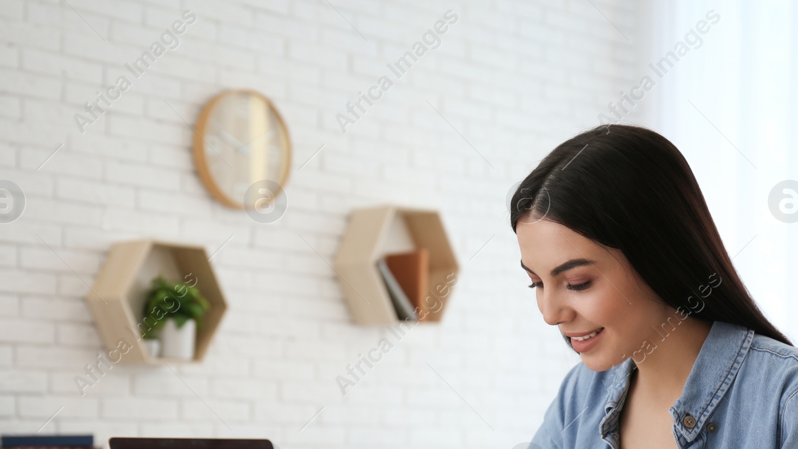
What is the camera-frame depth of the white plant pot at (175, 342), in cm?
337.1
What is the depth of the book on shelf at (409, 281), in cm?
383.0
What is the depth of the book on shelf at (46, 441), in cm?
300.8
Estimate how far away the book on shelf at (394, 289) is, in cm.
382.4
